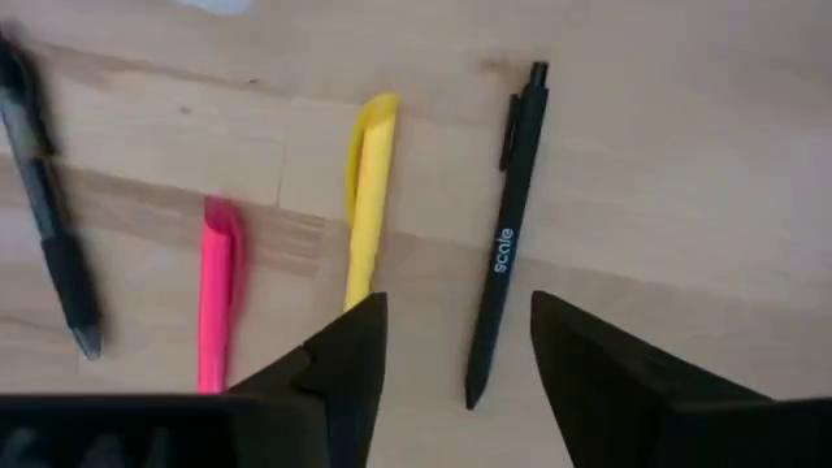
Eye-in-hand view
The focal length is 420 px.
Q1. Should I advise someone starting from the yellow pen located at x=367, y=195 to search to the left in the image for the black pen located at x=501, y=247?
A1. no

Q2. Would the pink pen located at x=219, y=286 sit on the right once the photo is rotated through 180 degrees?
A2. yes

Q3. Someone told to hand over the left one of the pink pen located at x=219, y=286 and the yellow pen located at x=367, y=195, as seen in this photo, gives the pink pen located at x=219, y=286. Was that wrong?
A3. no

